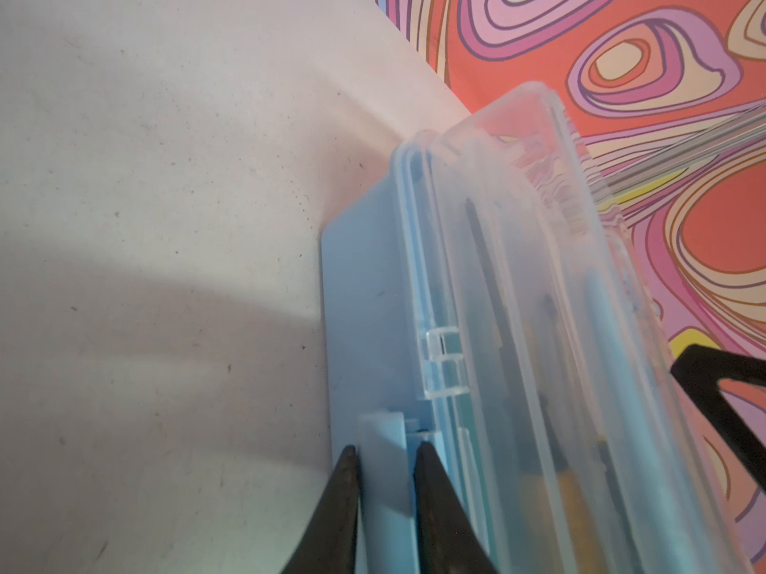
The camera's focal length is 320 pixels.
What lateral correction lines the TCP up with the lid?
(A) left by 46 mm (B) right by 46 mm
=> B
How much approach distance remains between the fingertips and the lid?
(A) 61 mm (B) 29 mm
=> B
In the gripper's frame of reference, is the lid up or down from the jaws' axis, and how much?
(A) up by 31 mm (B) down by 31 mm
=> A
